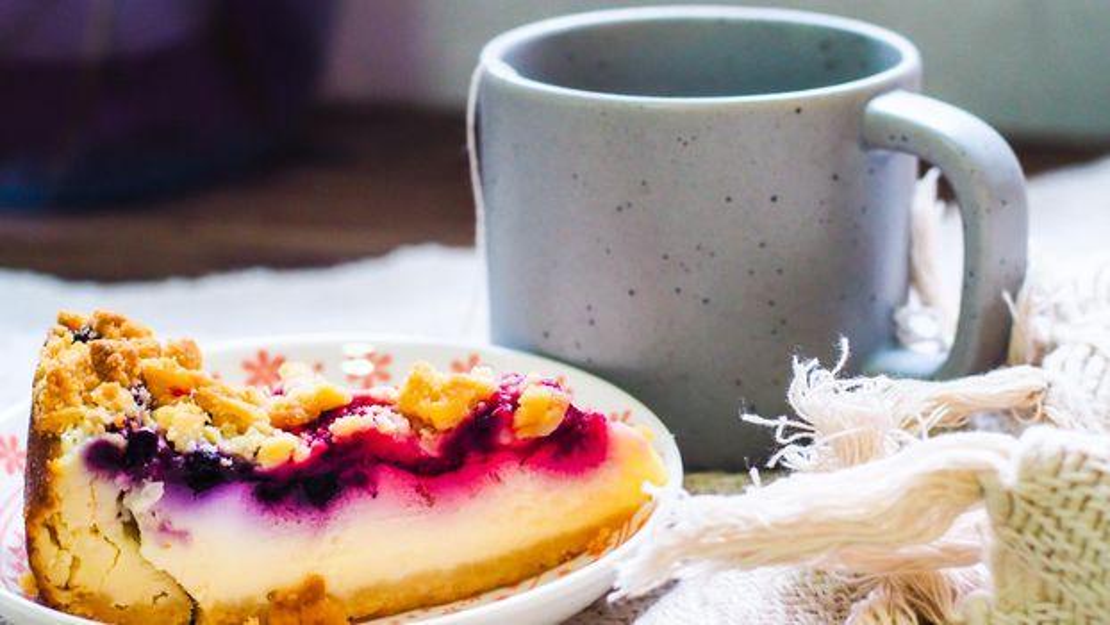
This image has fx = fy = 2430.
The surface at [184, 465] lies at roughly 17.1 in from the camera.
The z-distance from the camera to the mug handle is 19.2 in.
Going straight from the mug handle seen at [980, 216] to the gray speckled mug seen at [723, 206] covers 2.0 in.
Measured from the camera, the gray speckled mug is 19.4 in away.
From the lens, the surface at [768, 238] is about 19.5 in away.
